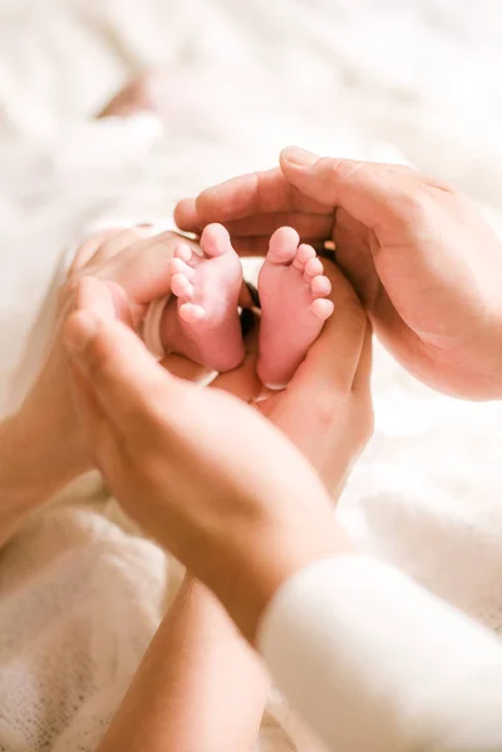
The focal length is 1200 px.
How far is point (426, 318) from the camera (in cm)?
54.7
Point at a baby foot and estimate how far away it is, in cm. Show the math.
Pixel: (290, 306)
Edges: (280, 387), (298, 235)
Span in the image = √((298 - 280)² + (387 - 235)²) = 153 px
Actual span ≈ 7.3 cm
Depth = focal length × actual span / span in the image = 1200 × 7.3 / 153 = 57.3 cm
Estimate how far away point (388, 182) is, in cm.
54.4
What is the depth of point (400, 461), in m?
0.638
